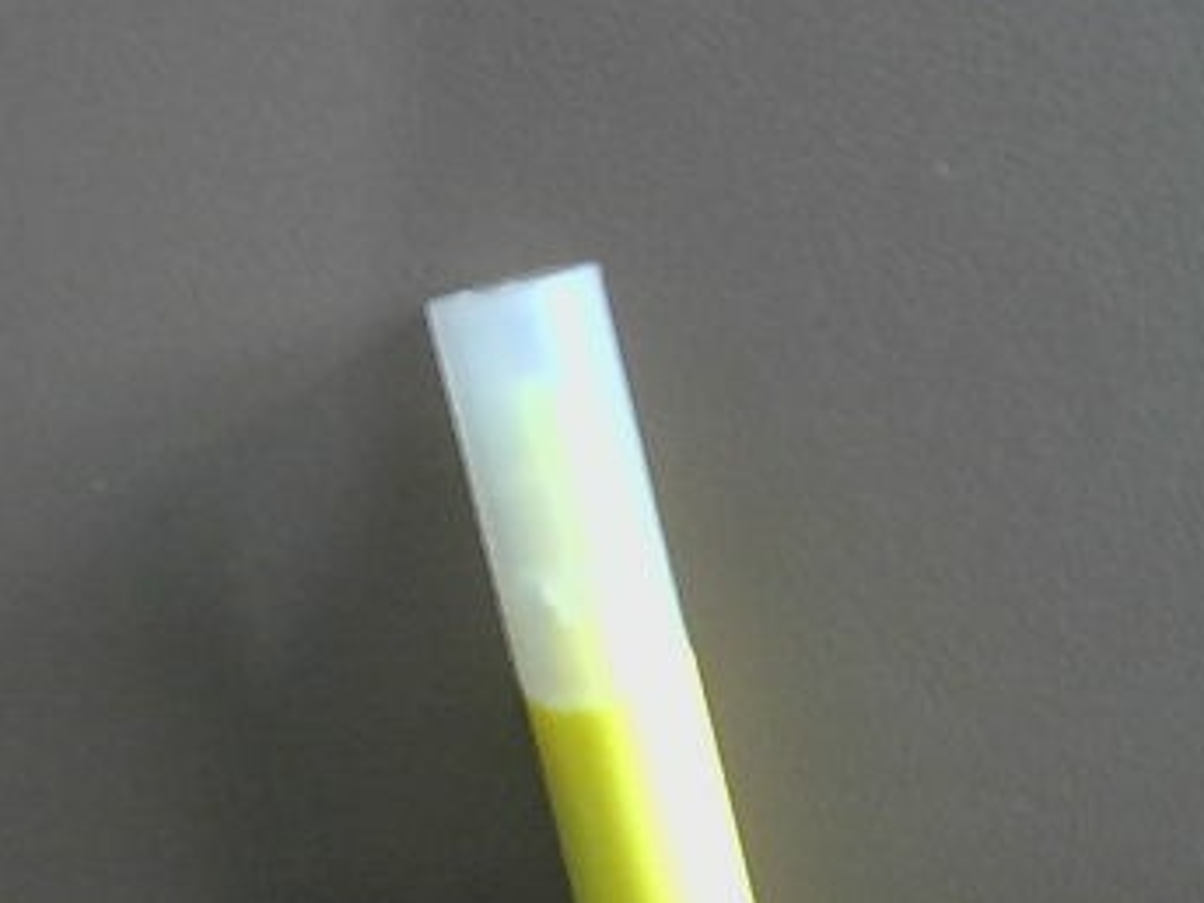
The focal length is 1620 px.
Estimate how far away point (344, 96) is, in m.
0.146
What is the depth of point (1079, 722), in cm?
14.8
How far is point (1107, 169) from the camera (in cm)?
14.6
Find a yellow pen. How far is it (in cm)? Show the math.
Position in the image: (624, 785)
Endpoints: (533, 738), (706, 695)
Size in the image = sqrt((706 - 533)^2 + (738 - 695)^2) = 178 px
True size: about 1.5 cm
Distance = focal length * true size / size in the image = 1620 * 1.5 / 178 = 13.7 cm
